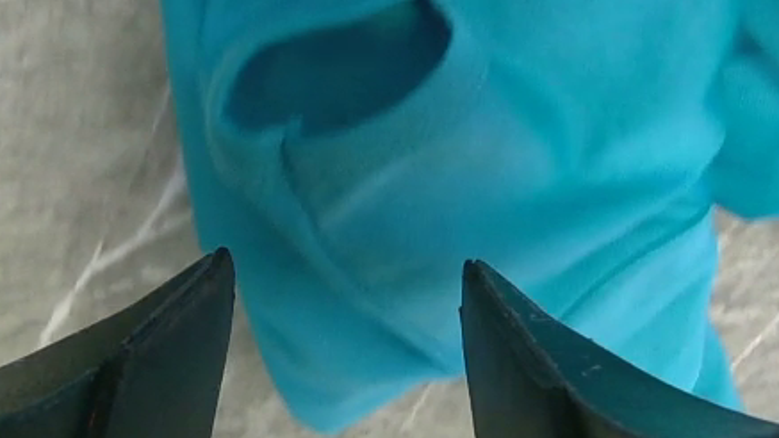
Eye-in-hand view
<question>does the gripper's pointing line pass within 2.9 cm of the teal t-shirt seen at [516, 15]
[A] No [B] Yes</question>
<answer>[A] No</answer>
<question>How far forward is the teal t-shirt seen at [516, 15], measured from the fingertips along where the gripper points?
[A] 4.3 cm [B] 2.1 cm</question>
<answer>[A] 4.3 cm</answer>
